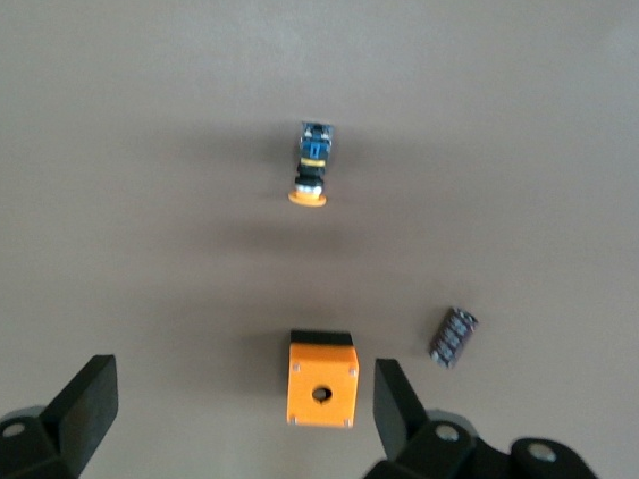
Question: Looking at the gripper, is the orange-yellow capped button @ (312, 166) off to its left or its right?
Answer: From what I can see, right.

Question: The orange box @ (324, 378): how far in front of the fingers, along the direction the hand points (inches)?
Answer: Close to 11.1in.

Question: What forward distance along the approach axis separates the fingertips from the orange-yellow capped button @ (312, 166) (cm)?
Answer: 27.0cm from the fingertips.

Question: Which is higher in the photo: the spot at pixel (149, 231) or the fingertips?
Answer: In the photo, the spot at pixel (149, 231) appears higher than the fingertips.

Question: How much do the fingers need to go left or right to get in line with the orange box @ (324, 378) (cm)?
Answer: That's 6.1cm right.

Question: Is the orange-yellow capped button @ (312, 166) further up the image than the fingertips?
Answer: Yes.

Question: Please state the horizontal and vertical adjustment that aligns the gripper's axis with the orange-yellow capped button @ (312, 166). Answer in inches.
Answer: It's 1.8in right and 2.8in up in the gripper's frame.

